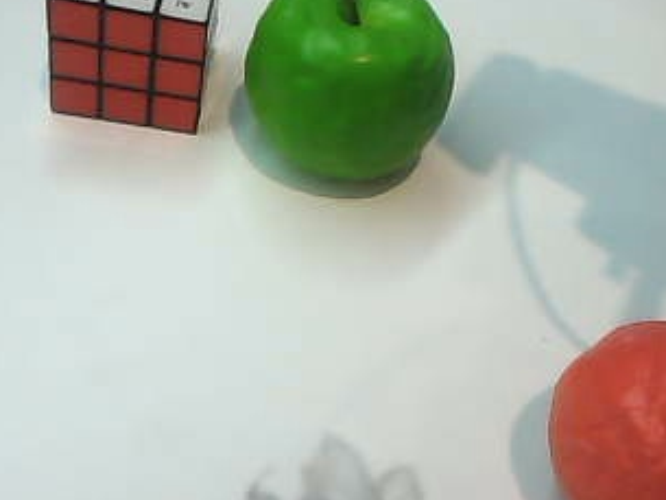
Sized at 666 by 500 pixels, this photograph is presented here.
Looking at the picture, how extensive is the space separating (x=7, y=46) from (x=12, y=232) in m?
0.10

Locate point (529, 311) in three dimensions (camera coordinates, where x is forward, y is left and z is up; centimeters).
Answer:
(37.2, -7.4, -2.3)

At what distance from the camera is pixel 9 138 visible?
380 mm

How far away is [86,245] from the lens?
0.36 m

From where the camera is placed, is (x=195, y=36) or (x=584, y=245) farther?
(x=584, y=245)

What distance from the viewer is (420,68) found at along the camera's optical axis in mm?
351

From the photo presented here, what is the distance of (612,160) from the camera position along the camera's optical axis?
433mm

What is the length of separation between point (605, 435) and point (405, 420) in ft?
0.24

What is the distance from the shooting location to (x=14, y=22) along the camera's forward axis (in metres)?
0.42

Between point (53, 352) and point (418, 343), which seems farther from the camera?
point (418, 343)

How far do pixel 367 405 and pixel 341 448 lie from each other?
1.9cm

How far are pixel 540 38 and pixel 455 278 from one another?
166 millimetres

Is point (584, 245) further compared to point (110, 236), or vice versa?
point (584, 245)

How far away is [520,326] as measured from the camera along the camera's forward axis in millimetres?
367

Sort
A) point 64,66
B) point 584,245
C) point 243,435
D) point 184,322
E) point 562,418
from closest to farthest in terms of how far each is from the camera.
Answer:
point 562,418 < point 243,435 < point 184,322 < point 64,66 < point 584,245

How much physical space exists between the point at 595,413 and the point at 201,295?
141mm

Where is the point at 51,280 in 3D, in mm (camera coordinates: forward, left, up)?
(344, 95, -10)

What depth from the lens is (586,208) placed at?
0.41 metres

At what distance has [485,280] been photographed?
1.240 feet

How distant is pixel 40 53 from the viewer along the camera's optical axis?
0.41m

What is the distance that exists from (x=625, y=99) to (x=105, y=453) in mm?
289

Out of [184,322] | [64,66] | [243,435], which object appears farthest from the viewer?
[64,66]

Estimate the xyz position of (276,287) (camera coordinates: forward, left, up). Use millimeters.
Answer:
(359, 20, -13)
